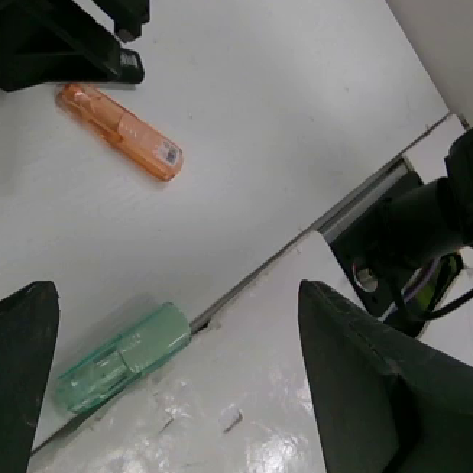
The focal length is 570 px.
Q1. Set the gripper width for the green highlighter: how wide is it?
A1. 0.023 m

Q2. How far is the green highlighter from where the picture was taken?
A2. 0.296 m

